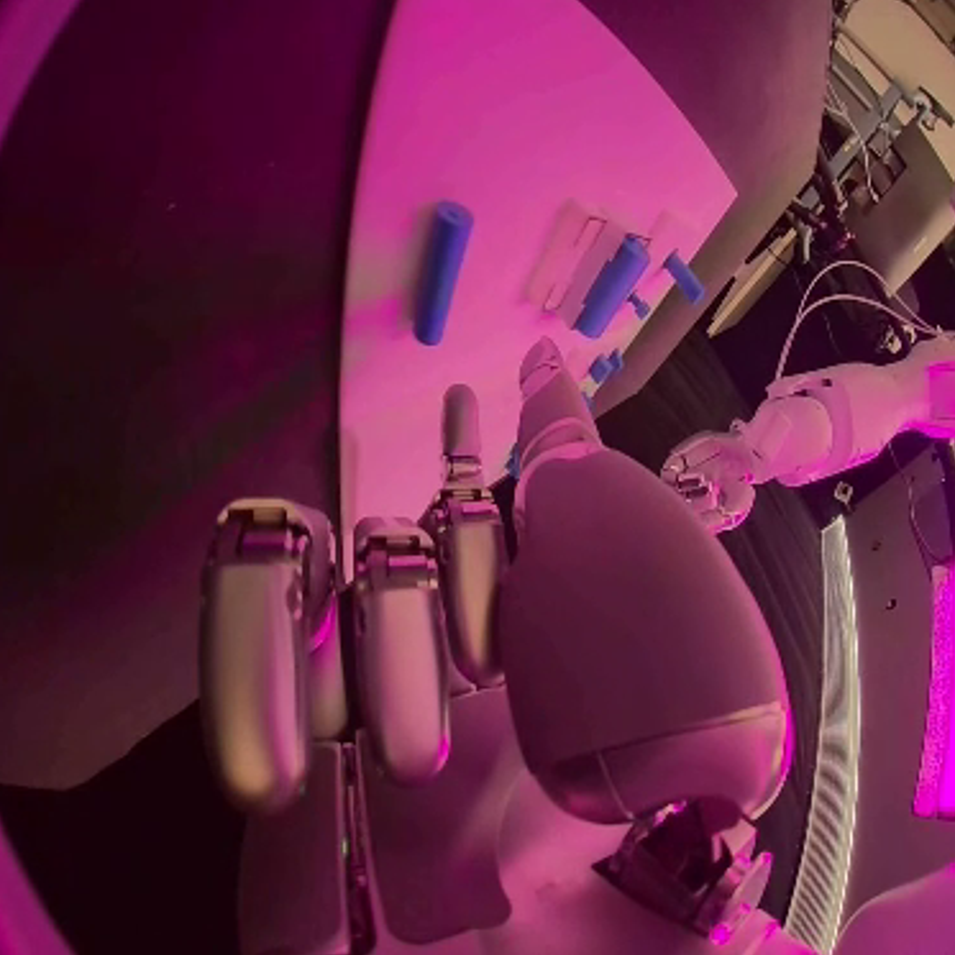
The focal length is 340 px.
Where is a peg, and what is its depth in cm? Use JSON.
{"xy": [446, 275], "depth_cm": 11.7}
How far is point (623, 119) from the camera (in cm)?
12.8
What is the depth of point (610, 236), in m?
0.172
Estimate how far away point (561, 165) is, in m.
0.131
